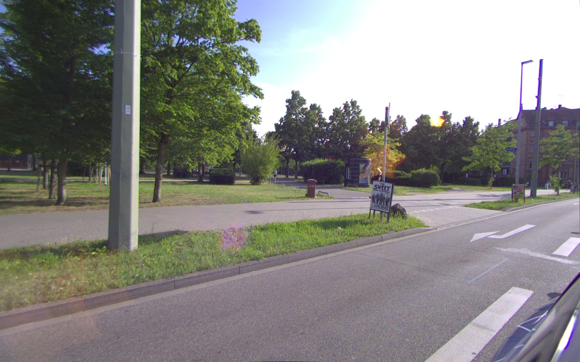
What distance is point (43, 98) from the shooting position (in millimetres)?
8396

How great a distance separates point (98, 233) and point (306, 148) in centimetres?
4350

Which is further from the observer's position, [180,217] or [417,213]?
[417,213]

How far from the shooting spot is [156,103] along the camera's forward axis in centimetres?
868

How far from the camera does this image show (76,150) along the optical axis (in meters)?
9.22

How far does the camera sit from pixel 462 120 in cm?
5440

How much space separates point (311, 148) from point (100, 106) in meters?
35.8

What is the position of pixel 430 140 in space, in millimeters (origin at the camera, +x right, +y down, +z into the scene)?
(28156, -7011, 58405)

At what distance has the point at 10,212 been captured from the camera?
7718 millimetres

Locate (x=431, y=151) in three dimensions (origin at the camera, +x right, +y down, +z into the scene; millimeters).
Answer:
(26617, -4571, 54850)

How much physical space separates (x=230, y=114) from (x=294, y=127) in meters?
34.8

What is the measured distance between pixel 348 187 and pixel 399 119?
114 feet

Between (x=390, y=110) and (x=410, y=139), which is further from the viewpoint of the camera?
(x=410, y=139)

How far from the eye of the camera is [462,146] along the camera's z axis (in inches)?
2103

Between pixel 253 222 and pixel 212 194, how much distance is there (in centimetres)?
806

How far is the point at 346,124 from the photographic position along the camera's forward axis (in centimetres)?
4989

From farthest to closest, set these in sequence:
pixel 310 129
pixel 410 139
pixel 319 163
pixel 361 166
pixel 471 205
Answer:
pixel 410 139, pixel 310 129, pixel 319 163, pixel 361 166, pixel 471 205

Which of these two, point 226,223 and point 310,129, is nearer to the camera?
point 226,223

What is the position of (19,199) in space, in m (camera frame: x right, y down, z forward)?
(-9.52, 0.75, 10.70)

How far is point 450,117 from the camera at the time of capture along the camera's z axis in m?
54.8

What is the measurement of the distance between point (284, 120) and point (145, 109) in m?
39.8

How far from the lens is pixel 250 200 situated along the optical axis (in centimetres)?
1256

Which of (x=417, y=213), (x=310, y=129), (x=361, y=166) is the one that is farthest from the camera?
(x=310, y=129)
